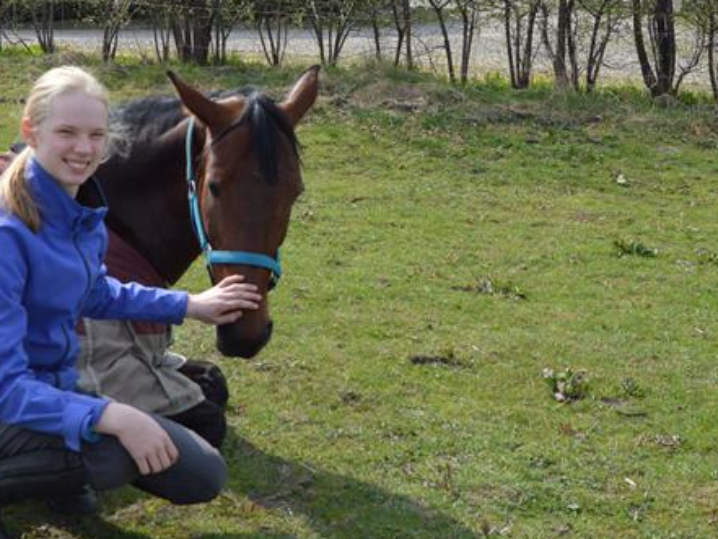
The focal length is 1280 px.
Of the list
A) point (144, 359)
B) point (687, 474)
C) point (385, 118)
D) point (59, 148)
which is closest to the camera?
point (59, 148)

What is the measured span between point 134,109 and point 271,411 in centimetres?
143

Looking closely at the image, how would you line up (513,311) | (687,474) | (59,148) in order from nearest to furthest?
(59,148)
(687,474)
(513,311)

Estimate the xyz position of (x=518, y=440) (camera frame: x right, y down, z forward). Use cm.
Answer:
(62, 67, 524)

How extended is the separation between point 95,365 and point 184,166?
884 millimetres

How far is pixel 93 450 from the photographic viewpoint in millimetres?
3544

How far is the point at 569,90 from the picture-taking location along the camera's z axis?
15.1 meters

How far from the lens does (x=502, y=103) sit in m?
13.9

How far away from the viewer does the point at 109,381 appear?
13.5ft

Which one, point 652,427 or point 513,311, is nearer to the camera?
point 652,427

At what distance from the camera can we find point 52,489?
3673 millimetres

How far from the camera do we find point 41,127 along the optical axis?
354 cm

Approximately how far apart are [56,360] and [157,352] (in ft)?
2.44

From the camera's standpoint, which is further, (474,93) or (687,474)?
(474,93)

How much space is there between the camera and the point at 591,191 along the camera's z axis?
10923mm

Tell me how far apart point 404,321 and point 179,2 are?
10305 millimetres

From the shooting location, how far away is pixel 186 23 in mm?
16332

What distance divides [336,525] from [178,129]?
149cm

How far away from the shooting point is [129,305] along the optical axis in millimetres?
3984

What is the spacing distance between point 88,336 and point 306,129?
331 inches

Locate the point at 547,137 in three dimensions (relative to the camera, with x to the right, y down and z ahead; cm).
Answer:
(181, -129, 1272)

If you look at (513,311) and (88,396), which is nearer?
(88,396)

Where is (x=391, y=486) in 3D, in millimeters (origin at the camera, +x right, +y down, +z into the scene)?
(108, 777, 4705)
